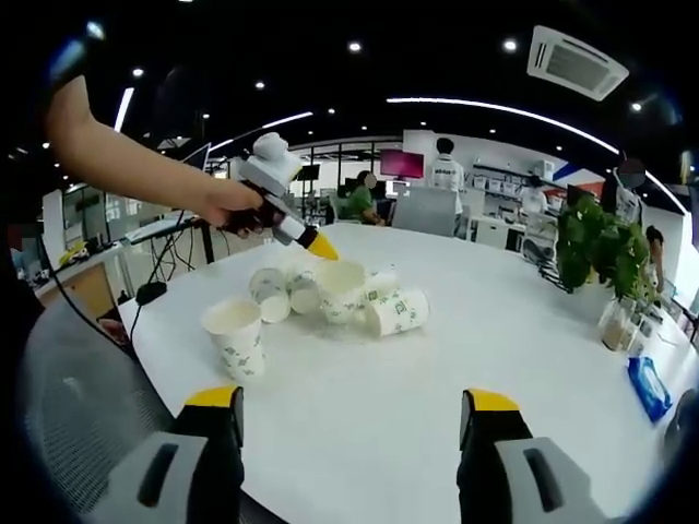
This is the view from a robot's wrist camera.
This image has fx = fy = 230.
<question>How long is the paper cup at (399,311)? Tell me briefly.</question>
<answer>9.5cm or so.</answer>
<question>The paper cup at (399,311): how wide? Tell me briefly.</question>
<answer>Probably around 5.8cm.</answer>
